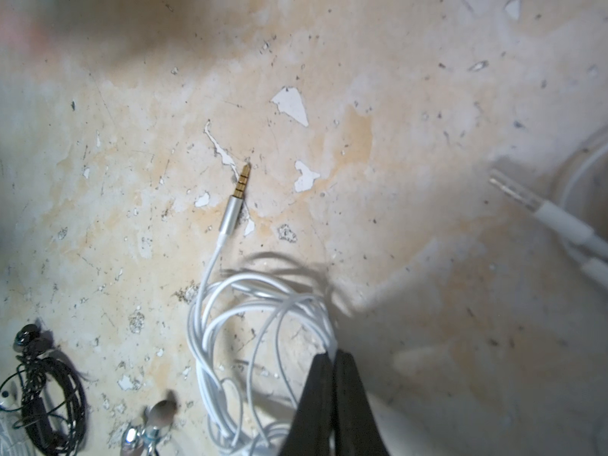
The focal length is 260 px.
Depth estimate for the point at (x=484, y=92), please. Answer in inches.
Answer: 2.9 inches
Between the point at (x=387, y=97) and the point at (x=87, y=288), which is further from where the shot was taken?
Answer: The point at (x=87, y=288)
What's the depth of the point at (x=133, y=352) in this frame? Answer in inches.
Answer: 6.6 inches
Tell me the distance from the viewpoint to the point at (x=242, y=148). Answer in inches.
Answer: 4.7 inches
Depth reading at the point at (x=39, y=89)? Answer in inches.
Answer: 8.3 inches
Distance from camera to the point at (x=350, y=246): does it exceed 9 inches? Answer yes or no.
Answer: No
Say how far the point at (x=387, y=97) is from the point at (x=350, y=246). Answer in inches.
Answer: 2.0 inches
